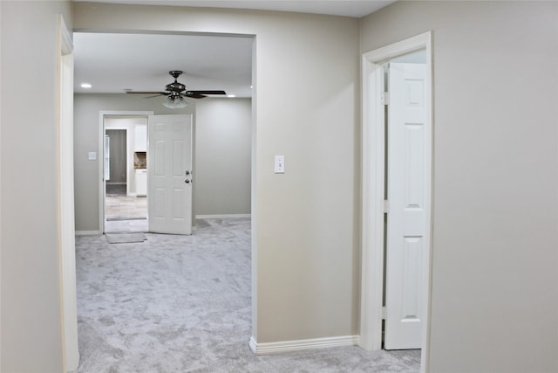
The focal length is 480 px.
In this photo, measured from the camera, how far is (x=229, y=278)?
5.30 meters

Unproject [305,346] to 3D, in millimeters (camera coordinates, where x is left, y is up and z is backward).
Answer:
(-185, -1108, -3350)

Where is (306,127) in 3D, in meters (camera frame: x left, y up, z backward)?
(-0.19, 0.40, -3.30)

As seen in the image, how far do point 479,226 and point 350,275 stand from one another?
131 centimetres

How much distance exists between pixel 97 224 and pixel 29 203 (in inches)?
275

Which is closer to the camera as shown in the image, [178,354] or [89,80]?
[178,354]

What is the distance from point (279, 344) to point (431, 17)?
2.27m

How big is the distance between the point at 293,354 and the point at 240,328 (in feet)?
2.08

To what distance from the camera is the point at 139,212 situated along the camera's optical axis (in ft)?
36.1

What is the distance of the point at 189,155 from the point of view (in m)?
8.19

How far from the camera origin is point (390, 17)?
3000 millimetres

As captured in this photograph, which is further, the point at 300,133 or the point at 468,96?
the point at 300,133

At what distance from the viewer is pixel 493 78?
217 centimetres

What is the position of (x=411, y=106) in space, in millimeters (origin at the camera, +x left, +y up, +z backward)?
(-916, 553, -3324)

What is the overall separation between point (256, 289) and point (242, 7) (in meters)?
1.87

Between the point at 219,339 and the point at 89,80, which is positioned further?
the point at 89,80

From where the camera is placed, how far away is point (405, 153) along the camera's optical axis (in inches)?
131

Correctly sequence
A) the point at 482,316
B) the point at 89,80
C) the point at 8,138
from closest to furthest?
the point at 8,138 → the point at 482,316 → the point at 89,80

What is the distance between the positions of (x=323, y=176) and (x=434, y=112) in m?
0.99

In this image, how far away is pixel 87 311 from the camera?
4133mm

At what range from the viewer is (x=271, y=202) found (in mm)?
3275

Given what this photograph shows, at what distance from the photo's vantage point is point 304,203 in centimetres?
332

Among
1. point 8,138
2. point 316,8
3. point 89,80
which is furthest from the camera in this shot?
point 89,80
